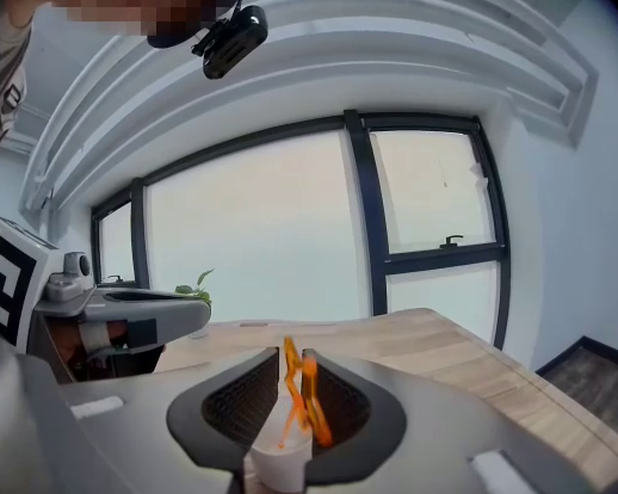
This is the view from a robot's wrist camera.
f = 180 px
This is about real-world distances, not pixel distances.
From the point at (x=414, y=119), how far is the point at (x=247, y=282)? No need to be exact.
1380mm
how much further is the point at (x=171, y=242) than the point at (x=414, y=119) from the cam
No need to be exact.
210mm
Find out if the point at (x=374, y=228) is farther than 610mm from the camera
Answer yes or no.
Yes
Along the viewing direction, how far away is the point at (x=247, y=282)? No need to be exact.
1006mm
